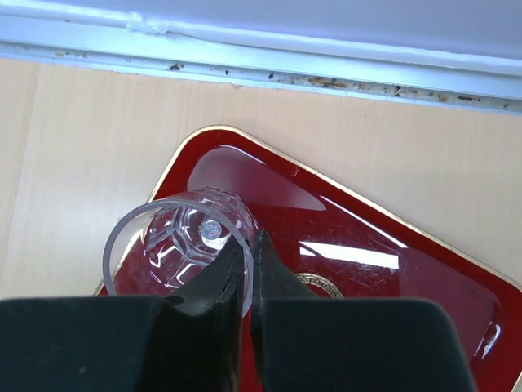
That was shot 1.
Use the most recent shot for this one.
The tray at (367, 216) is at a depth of 20 cm.
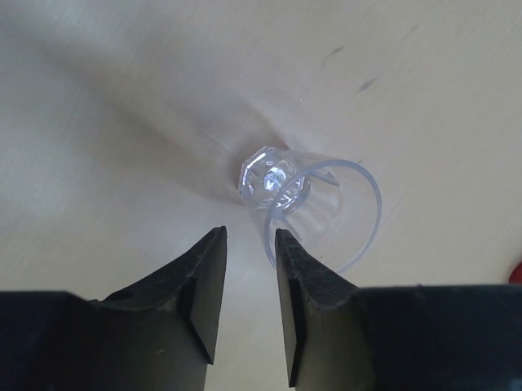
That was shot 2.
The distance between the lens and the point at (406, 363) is 3 cm.
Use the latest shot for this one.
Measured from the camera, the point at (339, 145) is 22 cm away.
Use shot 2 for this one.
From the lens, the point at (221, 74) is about 18 cm away.
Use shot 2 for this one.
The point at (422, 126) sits 25 cm from the camera.
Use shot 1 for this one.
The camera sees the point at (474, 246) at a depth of 21 cm.
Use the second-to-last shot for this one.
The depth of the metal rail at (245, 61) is 24 cm.
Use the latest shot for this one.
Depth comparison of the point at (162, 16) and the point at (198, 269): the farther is the point at (162, 16).
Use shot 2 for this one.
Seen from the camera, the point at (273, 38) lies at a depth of 18 cm.
